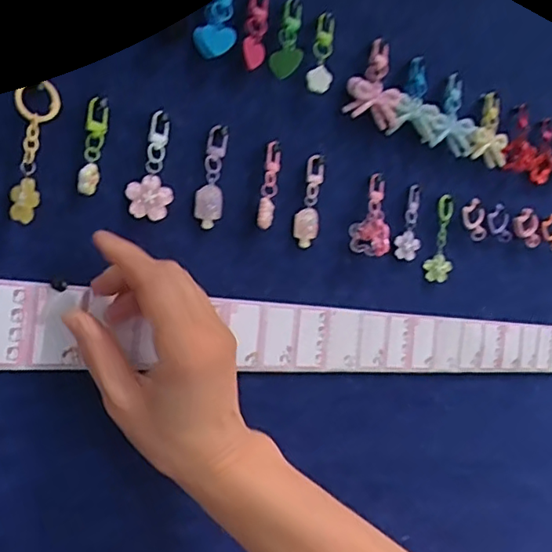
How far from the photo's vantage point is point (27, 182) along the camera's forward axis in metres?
0.316

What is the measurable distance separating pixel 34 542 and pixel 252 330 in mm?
191

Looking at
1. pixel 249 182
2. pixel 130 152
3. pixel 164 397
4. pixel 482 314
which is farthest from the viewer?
pixel 482 314

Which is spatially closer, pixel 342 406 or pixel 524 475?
pixel 342 406

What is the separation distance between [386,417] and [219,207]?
10.02 inches

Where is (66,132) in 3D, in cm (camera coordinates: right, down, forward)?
(-12.2, -8.3, 33.2)

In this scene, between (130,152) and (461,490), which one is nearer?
(130,152)

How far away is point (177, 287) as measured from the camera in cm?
31.6

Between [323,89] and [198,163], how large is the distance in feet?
0.368

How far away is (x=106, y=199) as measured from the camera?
353 mm

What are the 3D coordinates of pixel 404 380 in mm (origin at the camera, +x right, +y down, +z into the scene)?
(117, 95, 518)

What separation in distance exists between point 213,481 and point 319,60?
29.8 cm

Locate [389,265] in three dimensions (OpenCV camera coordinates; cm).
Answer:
(9.8, -0.9, 49.6)

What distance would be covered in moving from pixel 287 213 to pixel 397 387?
0.198 meters

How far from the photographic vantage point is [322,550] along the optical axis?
30.6cm

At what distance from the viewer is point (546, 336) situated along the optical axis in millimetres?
625

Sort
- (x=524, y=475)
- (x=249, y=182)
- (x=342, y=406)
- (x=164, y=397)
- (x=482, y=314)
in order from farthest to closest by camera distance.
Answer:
(x=524, y=475) > (x=482, y=314) > (x=342, y=406) > (x=249, y=182) > (x=164, y=397)

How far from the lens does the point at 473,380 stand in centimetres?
56.6

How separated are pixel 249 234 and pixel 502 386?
34.1 cm

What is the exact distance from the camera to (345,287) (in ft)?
1.558

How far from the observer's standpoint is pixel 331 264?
462 millimetres

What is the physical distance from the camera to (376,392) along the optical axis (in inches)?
19.78

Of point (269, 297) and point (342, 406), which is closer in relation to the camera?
point (269, 297)
